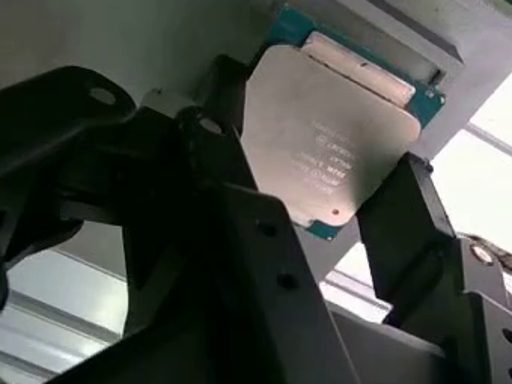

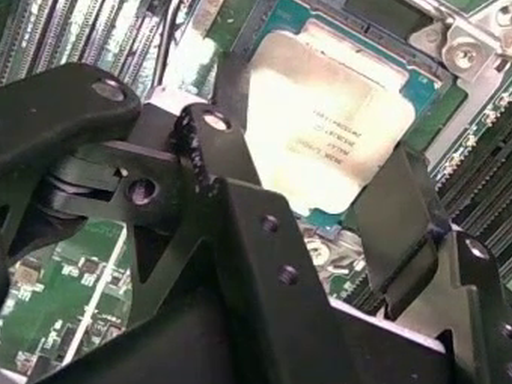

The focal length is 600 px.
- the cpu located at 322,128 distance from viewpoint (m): 0.15
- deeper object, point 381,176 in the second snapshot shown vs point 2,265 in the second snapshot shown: point 381,176 in the second snapshot shown
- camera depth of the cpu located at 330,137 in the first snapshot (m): 0.14
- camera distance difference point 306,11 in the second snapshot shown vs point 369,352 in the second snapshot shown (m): 0.05
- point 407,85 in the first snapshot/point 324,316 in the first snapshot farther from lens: point 407,85 in the first snapshot
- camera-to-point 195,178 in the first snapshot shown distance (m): 0.10
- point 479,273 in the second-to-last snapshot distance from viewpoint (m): 0.11
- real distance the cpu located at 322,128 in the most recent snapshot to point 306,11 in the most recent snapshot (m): 0.03
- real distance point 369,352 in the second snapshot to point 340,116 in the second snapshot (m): 0.08
